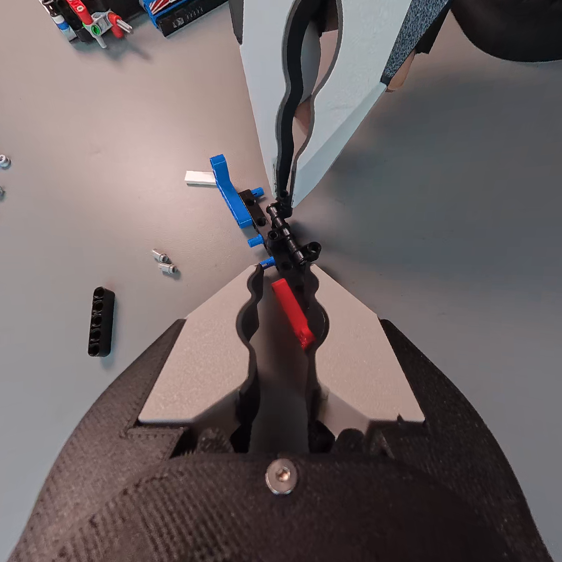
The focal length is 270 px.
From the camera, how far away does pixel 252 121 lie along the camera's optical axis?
0.195 metres

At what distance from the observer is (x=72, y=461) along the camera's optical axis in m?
0.054

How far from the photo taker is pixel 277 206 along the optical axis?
0.507ft

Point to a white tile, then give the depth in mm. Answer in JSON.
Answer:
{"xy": [199, 178], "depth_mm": 180}

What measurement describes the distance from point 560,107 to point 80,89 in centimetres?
34.2

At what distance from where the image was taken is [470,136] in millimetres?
175

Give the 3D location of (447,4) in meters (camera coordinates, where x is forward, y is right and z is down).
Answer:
(0.090, 0.053, -0.089)

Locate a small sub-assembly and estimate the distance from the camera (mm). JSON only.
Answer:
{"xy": [277, 246], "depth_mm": 151}

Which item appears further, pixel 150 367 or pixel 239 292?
pixel 239 292

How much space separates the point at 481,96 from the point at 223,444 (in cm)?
25.1

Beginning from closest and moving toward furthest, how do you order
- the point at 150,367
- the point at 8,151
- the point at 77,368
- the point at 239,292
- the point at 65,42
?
the point at 150,367 → the point at 239,292 → the point at 77,368 → the point at 8,151 → the point at 65,42

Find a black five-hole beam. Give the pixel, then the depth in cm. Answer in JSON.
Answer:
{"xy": [101, 320], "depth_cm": 15.2}

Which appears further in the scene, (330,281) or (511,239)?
(511,239)

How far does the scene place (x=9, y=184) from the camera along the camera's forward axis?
19.5 cm

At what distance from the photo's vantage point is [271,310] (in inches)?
5.94

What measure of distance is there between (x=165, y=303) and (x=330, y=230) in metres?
0.108

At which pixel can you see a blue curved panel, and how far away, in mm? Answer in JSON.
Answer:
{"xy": [229, 194], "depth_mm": 168}

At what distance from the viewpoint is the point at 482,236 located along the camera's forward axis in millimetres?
154

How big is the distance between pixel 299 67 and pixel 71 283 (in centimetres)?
17.2

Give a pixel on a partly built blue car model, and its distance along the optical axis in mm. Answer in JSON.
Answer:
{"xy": [172, 0], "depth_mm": 225}

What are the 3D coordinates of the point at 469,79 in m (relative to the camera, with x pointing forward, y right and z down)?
(0.190, 0.130, -0.138)

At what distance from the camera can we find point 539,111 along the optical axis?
17.7 centimetres
